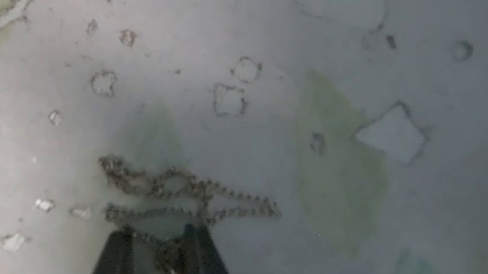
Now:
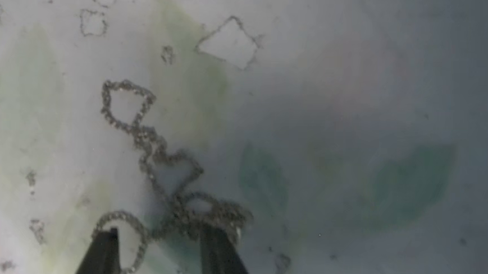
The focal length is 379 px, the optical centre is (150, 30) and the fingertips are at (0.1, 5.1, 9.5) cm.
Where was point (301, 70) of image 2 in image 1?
[474, 169]
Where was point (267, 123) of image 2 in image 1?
[429, 227]
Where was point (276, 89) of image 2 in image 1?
[443, 189]
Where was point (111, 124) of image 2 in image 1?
[244, 221]
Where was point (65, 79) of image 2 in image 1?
[191, 166]
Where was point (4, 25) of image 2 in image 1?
[117, 97]
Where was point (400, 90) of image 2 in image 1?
out of view
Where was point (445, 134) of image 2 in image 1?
out of view
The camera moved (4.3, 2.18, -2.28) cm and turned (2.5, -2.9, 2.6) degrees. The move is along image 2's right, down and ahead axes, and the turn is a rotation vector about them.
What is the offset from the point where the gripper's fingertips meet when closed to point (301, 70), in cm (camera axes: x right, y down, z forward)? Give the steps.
Match in image 1: (474, 169)
Lens distortion: small
Corrected for the turn = (474, 169) rotated by (-2.5, 2.9, -2.6) degrees = (522, 179)
Disparity in x = 522 − 301 = 221 px
Pixels from centre = 522 − 150 = 372 px
Depth = (focal length × move right − pixels from centre × move ahead) / disparity = (379 × 4.3 − 372 × (-2.28)) / 221 = (1629.7 − (-848.16)) / 221 = 2477.86 / 221 = 11.2 cm
Right of the camera = (x − centre x) × depth / focal length = (301 − 150) × 11.2 / 379 = 4.5 cm
Down from the camera = (y − centre y) × depth / focal length = (70 − 30) × 11.2 / 379 = 1.2 cm
Offset = (right, down, depth) − fingertips = (4.5, 1.2, 11.2) − (0.1, 5.1, 9.5) = (4.4, -3.9, 1.7) cm
Would closing now pinch that exact spot? no
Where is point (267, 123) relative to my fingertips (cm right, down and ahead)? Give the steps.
Match in image 1: (429, 227)
Lens distortion: small
Corrected for the turn = (429, 227) rotated by (-2.5, 2.9, -2.6) degrees = (477, 243)
Disparity in x = 477 − 267 = 210 px
Pixels from centre = 477 − 150 = 327 px
Depth = (focal length × move right − pixels from centre × move ahead) / disparity = (379 × 4.3 − 327 × (-2.28)) / 210 = (1629.7 − (-745.56)) / 210 = 2375.26 / 210 = 11.3 cm
Right of the camera ≈ 3.5 cm
Down from the camera ≈ 2.6 cm
Offset = (right, down, depth) − fingertips = (3.5, 2.6, 11.3) − (0.1, 5.1, 9.5) = (3.4, -2.5, 1.8) cm
Would closing now pinch that exact spot? no
